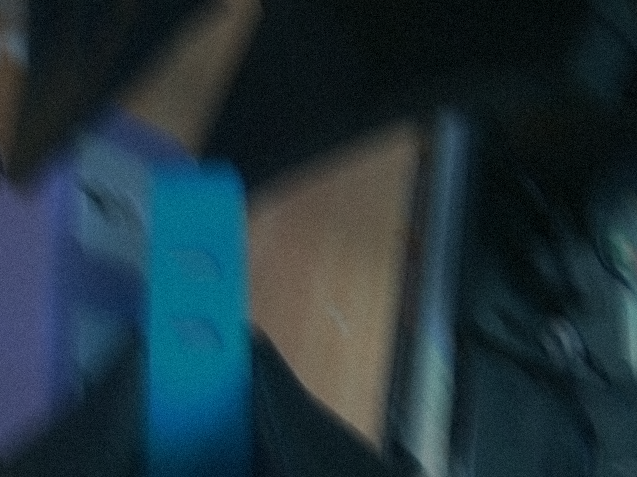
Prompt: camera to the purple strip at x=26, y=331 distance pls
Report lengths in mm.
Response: About 170 mm.

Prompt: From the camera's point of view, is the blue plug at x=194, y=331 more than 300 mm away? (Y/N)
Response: N.

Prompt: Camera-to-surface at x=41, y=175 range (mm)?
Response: Estimated at 190 mm.

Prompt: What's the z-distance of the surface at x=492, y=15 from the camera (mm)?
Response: It's about 178 mm away.

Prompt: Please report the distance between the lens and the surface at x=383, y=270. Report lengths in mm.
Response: Somewhere near 285 mm.

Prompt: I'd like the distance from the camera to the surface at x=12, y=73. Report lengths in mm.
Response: Its depth is about 248 mm.

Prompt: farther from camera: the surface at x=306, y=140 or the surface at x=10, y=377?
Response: The farther one is the surface at x=306, y=140.

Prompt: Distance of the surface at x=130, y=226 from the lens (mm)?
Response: That's 199 mm.

